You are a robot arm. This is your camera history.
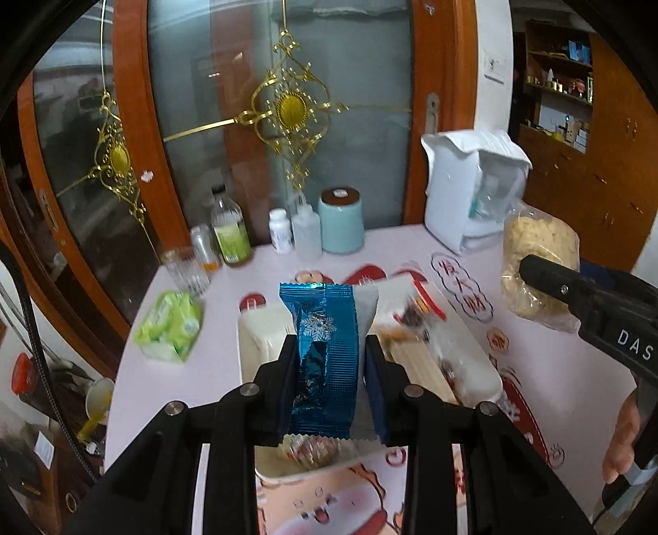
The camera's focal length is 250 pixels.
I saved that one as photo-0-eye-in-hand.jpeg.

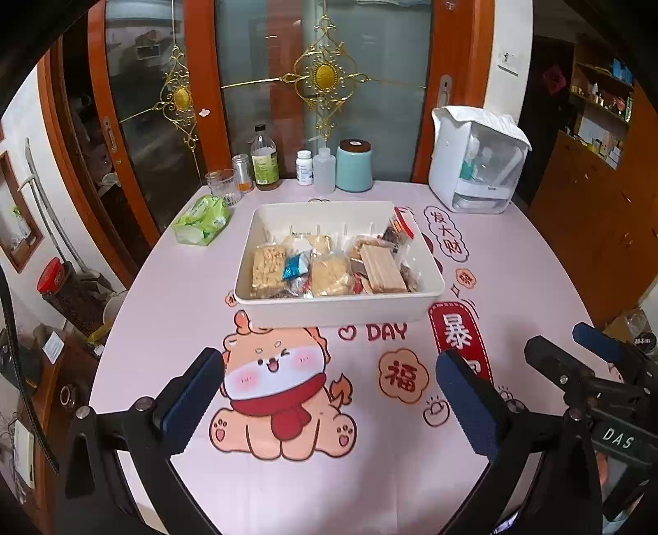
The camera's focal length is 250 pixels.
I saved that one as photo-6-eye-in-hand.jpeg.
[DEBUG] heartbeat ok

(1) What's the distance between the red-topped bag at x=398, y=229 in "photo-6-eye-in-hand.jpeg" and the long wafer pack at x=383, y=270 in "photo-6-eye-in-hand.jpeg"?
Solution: About 12.8 centimetres
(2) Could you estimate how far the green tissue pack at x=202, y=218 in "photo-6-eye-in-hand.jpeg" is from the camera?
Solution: About 54.2 centimetres
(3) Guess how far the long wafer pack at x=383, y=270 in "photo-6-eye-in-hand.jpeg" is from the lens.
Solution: About 40.2 centimetres
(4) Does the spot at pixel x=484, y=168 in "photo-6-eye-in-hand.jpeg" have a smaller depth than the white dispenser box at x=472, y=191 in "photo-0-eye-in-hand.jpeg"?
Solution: No
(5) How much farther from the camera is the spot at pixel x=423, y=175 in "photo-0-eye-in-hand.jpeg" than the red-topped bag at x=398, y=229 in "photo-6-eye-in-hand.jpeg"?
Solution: 11.7 centimetres
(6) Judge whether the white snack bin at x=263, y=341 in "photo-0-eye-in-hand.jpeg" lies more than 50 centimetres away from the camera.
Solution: No
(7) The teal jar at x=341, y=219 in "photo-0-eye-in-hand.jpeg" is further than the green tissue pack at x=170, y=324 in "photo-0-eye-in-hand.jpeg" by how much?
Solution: About 13.3 centimetres
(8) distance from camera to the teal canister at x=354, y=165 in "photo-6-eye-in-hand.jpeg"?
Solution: About 62.0 centimetres
